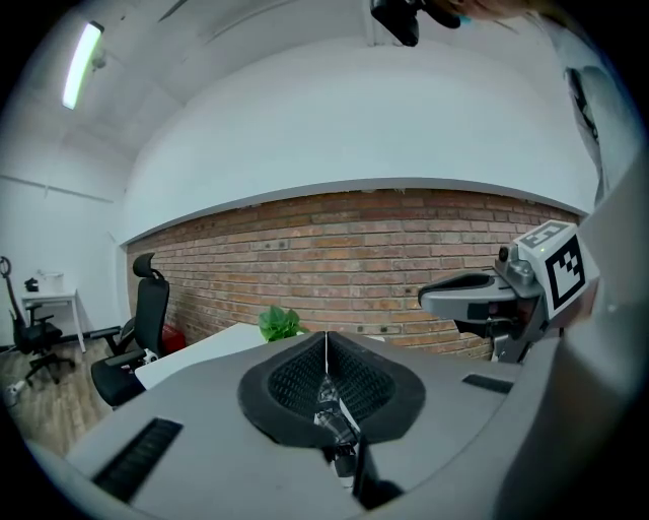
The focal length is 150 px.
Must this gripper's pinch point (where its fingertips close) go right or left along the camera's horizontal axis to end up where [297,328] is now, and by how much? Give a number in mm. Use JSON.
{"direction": "left", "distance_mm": 109}

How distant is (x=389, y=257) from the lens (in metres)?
0.681

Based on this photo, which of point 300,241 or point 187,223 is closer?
point 300,241

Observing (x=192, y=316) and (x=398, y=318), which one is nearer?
(x=398, y=318)

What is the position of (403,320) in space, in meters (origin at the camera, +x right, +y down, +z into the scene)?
(0.371, 0.296, 0.651)

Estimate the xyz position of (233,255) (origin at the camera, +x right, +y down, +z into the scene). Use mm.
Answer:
(-567, -16, 875)

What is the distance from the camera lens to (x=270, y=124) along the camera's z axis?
0.685 metres

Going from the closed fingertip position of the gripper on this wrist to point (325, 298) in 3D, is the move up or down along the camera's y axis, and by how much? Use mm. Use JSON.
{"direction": "down", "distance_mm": 144}

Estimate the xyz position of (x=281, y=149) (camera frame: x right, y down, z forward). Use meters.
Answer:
(-0.217, -0.543, 0.660)

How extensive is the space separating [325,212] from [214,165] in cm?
79.9

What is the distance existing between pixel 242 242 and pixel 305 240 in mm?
408

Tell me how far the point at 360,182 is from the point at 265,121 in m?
0.708

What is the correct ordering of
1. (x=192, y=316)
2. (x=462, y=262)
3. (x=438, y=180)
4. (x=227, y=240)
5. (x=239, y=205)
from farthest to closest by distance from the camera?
1. (x=192, y=316)
2. (x=227, y=240)
3. (x=239, y=205)
4. (x=462, y=262)
5. (x=438, y=180)

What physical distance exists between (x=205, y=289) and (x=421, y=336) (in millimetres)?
1382

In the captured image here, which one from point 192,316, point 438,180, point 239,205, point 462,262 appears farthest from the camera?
point 192,316

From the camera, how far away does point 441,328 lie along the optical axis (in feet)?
1.984

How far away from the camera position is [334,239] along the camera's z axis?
2.424 ft

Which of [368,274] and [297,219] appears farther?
[297,219]

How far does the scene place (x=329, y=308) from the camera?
73.2 cm

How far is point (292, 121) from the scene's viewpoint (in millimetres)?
654

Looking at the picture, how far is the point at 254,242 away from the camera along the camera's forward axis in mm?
839

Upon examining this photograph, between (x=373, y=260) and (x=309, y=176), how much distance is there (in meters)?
0.478

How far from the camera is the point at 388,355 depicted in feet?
0.222

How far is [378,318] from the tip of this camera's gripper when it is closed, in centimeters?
66.2

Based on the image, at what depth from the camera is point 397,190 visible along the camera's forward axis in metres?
0.679

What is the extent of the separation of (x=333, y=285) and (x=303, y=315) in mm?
222

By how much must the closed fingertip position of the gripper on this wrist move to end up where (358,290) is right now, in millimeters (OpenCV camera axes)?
(151, 102, 594)
